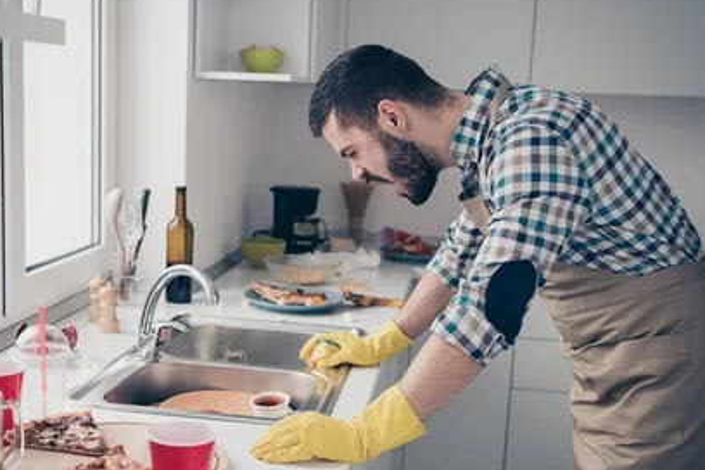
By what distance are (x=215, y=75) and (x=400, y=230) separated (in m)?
1.26

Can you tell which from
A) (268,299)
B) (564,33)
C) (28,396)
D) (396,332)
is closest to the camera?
(28,396)

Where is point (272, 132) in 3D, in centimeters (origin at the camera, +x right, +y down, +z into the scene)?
(-32, -41, 368)

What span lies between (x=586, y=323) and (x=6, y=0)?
4.12 ft

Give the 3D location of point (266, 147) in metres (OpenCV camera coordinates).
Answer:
(-0.34, -0.35, 3.67)

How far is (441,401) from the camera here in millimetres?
1525

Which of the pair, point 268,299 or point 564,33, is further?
point 564,33

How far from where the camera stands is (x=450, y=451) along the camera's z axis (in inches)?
126

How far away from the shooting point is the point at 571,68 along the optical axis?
3212 mm

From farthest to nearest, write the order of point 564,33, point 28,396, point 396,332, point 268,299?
point 564,33
point 268,299
point 396,332
point 28,396

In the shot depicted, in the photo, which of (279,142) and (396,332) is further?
(279,142)

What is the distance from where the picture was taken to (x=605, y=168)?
65.5 inches

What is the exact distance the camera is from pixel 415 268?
3.25 meters

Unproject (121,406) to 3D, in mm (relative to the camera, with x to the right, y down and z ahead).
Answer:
(-418, 311, 1621)

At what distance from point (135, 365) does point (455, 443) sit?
5.20 feet

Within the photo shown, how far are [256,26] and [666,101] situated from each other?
5.20 feet

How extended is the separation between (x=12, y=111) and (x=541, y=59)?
1.91 meters

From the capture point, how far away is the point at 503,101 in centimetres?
176

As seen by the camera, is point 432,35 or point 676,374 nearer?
point 676,374

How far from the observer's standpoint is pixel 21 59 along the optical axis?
1.96m

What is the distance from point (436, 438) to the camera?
3.18m

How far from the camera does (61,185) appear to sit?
239cm

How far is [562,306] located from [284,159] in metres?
1.98
